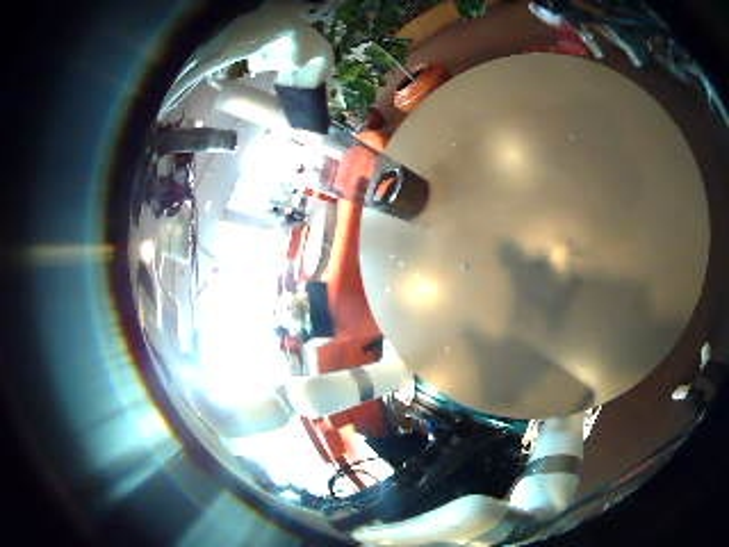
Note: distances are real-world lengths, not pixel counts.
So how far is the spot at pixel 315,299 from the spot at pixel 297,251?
approx. 291.5 centimetres
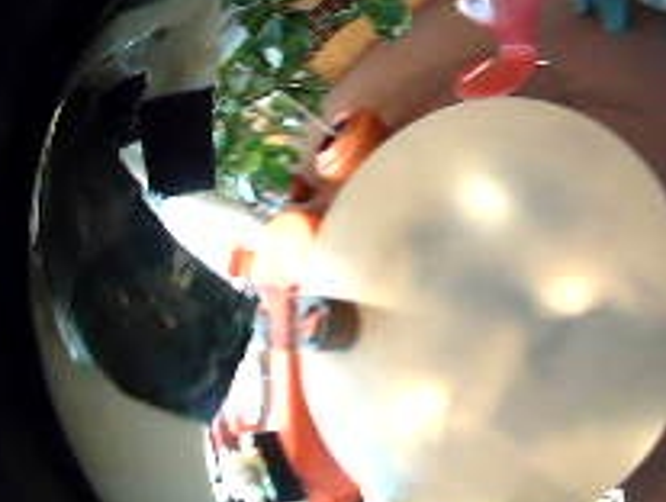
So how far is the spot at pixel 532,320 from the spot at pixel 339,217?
approx. 59.7 centimetres
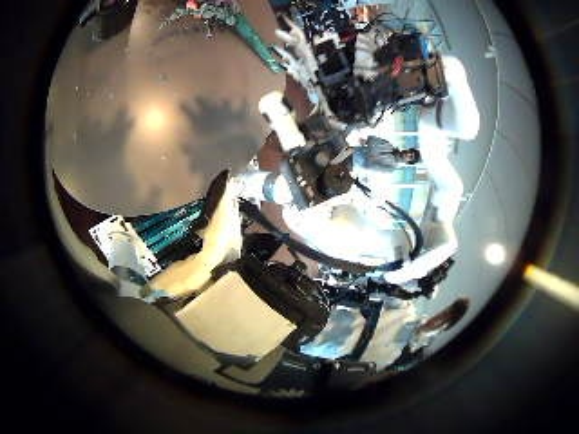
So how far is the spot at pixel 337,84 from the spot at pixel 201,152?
approx. 30.4 centimetres
